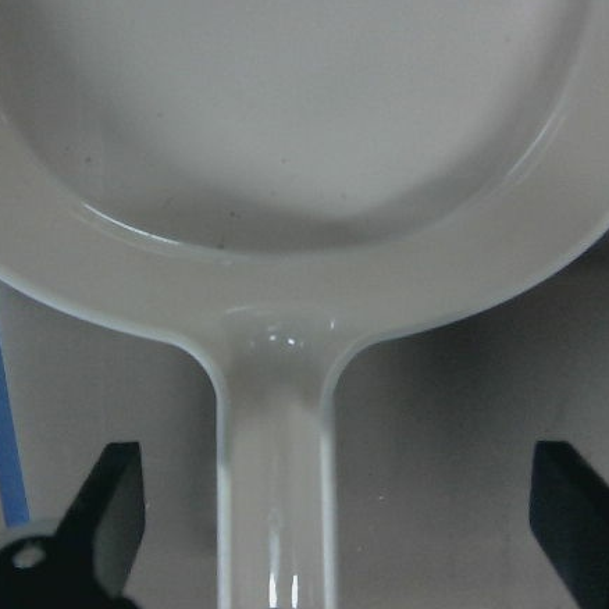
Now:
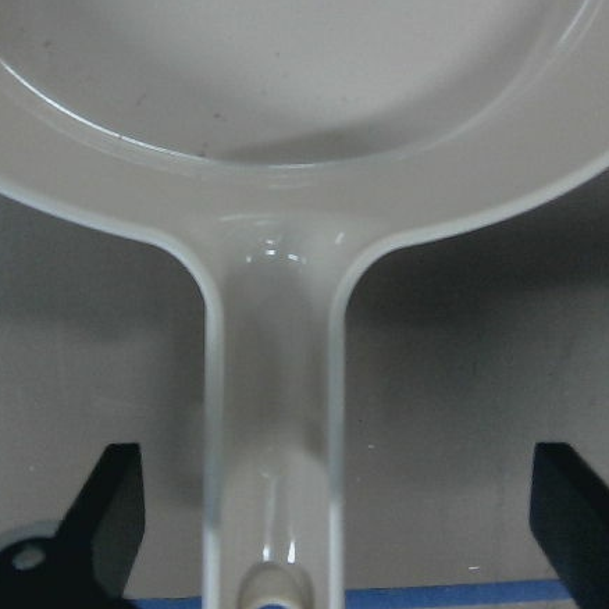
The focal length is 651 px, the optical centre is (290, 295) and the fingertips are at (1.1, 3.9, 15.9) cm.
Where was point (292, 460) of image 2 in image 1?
[292, 517]
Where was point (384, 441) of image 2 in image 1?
[393, 493]
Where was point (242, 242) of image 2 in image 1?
[247, 329]
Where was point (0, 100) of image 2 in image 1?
[48, 210]
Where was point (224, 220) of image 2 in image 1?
[231, 311]
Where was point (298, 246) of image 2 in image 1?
[296, 332]
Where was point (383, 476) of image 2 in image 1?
[393, 525]
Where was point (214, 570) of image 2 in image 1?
out of view
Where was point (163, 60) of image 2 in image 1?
[185, 169]
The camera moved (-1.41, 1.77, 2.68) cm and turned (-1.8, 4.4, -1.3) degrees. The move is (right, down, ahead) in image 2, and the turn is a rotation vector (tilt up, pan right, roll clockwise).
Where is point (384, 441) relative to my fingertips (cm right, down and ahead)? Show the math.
Match in image 1: (393, 493)
Lens distortion: small
With the camera's turn undone = (393, 493) rotated by (1.8, -4.4, 1.3) degrees = (337, 471)
Shift in x = 337 - 384 = -47 px
Pixels from centre = 337 - 290 = 47 px
Depth = (focal length · move right - pixels from centre · move ahead) / shift = (651 · (-1.41) - 47 · 2.68) / (-47) = (-917.91 - 125.96) / (-47) = -1043.87 / (-47) = 22.2 cm
Right of the camera = (x - centre x) · depth / focal length = (384 - 290) · 22.2 / 651 = 3.2 cm
Down from the camera = (y - centre y) · depth / focal length = (441 - 295) · 22.2 / 651 = 5.0 cm
Offset = (right, down, depth) - fingertips = (3.2, 5.0, 22.2) - (1.1, 3.9, 15.9) = (2.1, 1.1, 6.3) cm
Between the fingers? no
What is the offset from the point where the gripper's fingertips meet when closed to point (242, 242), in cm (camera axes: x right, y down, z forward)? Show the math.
Match in image 1: (247, 329)
Lens distortion: small
With the camera's turn undone = (247, 329) rotated by (1.8, -4.4, 1.3) degrees = (196, 307)
Shift in y = 307 - 242 = 65 px
Pixels from centre = 307 - 295 = 12 px
Depth = (focal length · move down - pixels from centre · move ahead) / shift = (651 · 1.77 - 12 · 2.68) / 65 = (1152.27 - 32.16) / 65 = 1120.11 / 65 = 17.2 cm
Right of the camera = (x - centre x) · depth / focal length = (242 - 290) · 17.2 / 651 = -1.3 cm
Down from the camera = (y - centre y) · depth / focal length = (242 - 295) · 17.2 / 651 = -1.4 cm
Offset = (right, down, depth) - fingertips = (-1.3, -1.4, 17.2) - (1.1, 3.9, 15.9) = (-2.4, -5.3, 1.3) cm
Between the fingers? no
